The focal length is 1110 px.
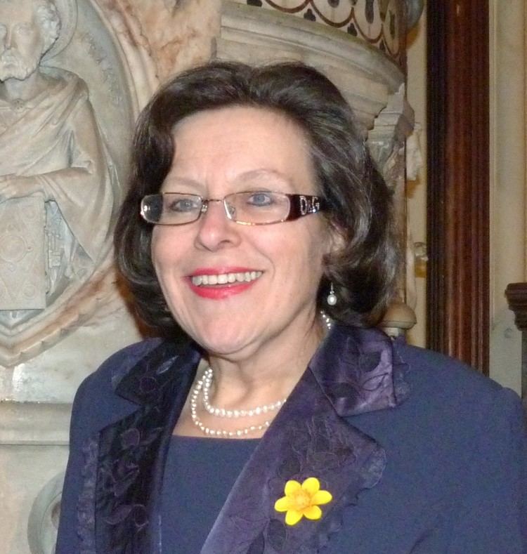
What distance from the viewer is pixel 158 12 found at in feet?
7.25

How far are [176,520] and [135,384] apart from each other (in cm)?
28

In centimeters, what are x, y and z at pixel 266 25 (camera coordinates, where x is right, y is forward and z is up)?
(1, 222, 50)

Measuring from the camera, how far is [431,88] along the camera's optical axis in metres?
3.91

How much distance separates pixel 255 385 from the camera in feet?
5.18

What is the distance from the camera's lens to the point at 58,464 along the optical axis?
216 cm

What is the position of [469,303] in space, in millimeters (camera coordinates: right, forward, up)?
(712, 3844, -92)

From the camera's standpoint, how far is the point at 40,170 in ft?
7.13

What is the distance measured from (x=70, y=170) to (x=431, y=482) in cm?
107

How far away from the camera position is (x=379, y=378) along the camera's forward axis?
152 cm

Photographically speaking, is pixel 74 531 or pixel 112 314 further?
pixel 112 314

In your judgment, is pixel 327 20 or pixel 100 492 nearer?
pixel 100 492

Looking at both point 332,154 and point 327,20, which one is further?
point 327,20

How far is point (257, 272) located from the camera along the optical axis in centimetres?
147

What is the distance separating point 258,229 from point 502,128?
2664 mm

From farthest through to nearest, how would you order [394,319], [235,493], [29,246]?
[394,319] → [29,246] → [235,493]

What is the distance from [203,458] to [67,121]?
898mm

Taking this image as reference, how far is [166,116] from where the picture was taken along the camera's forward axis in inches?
62.3

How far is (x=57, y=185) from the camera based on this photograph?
214 cm

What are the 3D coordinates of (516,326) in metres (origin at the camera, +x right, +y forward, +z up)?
(0.89, 3.89, -0.17)

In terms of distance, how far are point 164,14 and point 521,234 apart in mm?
2069

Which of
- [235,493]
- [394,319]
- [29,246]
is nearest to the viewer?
[235,493]

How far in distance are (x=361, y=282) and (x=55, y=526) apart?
2.95 ft
